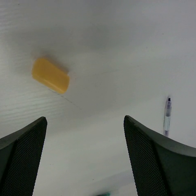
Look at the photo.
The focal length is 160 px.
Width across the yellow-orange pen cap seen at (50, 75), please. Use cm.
about 2.2 centimetres
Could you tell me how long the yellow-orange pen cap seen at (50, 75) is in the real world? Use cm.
about 4.1 centimetres
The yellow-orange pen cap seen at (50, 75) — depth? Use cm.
about 15.7 centimetres
